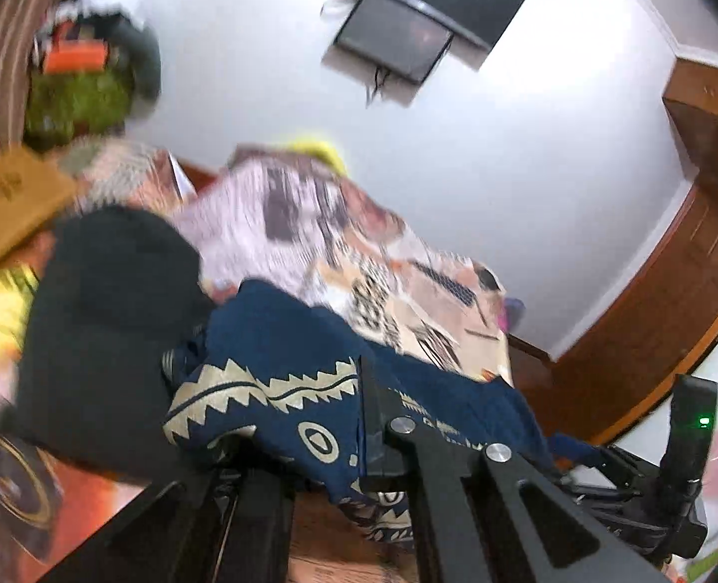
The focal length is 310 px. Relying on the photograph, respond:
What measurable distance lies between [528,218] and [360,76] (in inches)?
42.98

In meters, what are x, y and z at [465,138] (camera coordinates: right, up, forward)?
(0.477, 0.683, 1.190)

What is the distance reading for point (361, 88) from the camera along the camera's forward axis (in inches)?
42.08

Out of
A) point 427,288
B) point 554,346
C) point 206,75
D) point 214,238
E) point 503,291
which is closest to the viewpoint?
point 214,238

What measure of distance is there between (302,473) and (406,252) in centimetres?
61.3

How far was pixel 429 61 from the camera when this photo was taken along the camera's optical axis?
0.93m

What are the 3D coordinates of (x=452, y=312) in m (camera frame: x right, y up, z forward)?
(0.208, -0.047, 0.658)

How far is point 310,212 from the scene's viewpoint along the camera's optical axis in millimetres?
524

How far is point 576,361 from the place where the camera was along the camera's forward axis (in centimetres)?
178.3

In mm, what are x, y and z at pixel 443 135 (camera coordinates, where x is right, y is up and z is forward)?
(373, 684, 1189)

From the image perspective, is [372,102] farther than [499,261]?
No

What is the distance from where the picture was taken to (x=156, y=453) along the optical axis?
15.8 centimetres

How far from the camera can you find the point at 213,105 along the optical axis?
3.509 feet

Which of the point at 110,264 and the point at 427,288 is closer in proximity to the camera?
the point at 110,264

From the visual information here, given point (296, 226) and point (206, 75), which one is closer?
point (296, 226)

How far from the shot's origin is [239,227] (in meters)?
0.42

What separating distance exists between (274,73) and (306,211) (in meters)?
0.95

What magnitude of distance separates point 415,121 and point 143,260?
4.044 feet

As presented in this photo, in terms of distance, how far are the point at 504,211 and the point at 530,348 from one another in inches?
46.07

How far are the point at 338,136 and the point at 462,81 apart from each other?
60.0 centimetres

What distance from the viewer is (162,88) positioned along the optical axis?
971 millimetres

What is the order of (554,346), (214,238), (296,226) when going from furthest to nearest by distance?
(554,346)
(296,226)
(214,238)

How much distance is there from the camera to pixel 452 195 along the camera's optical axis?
1.37 meters
